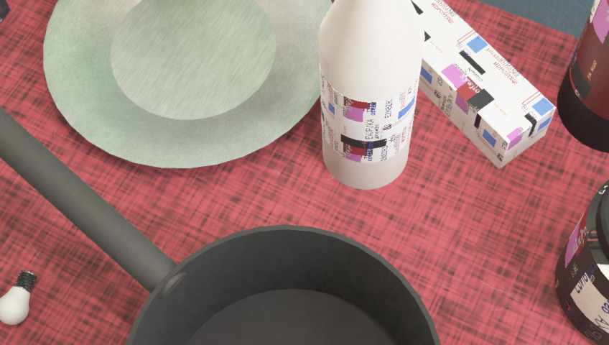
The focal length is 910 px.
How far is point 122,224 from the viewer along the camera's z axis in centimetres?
50.7

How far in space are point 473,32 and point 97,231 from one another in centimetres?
29.6

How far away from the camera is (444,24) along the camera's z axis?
636 millimetres

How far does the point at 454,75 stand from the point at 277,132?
0.13 m

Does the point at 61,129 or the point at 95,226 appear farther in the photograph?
the point at 61,129

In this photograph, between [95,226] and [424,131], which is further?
[424,131]

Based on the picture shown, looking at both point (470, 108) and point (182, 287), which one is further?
point (470, 108)

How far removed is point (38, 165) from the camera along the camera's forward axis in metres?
0.51

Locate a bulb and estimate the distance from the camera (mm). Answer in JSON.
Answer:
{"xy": [17, 299], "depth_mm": 576}

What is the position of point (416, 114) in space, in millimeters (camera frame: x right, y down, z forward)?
(80, -41, 649)

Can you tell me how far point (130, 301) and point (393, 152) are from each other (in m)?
0.20

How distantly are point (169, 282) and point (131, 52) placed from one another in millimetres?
240

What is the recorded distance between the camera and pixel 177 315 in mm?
536

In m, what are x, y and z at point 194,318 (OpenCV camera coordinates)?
(-0.068, 0.091, 0.562)

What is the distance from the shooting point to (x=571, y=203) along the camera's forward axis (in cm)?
61.3

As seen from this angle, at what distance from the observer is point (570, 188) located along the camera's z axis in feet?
2.03

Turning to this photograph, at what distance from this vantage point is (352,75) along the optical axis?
501 millimetres

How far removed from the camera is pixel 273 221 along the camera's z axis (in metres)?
0.61
